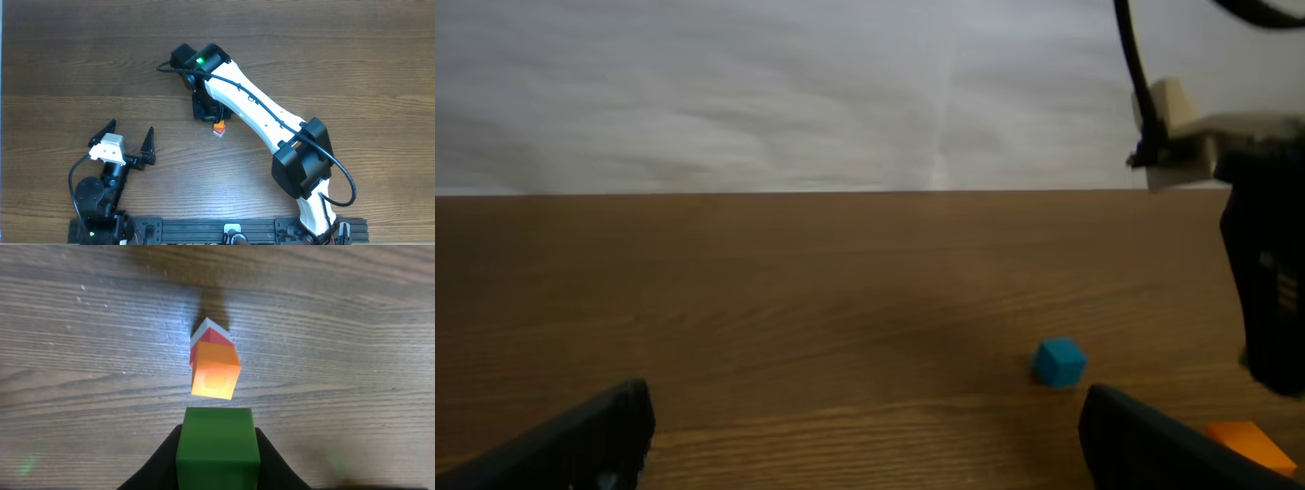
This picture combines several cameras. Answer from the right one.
<question>How far is the blue cube at (1057, 362) from where the picture was taken? A rough figure will do.</question>
<answer>About 34 cm.</answer>
<question>How far is the spot at pixel (951, 307) from the spot at pixel (1043, 60)? A rough figure will do.</question>
<answer>About 39 cm.</answer>
<question>What is the depth value of the spot at pixel (559, 376)? A rough figure will do.</question>
<answer>About 32 cm.</answer>
<question>Determine whether the spot at pixel (1097, 166) is positioned at a distance of less than 30 cm from the camera. Return a boolean.</question>
<answer>False</answer>
